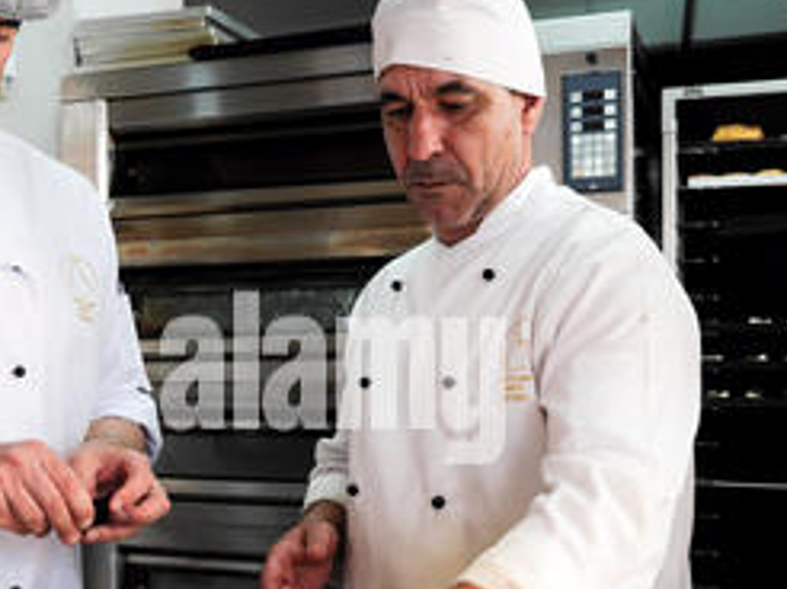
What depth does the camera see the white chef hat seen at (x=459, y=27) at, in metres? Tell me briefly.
I'd say 1.53 metres.
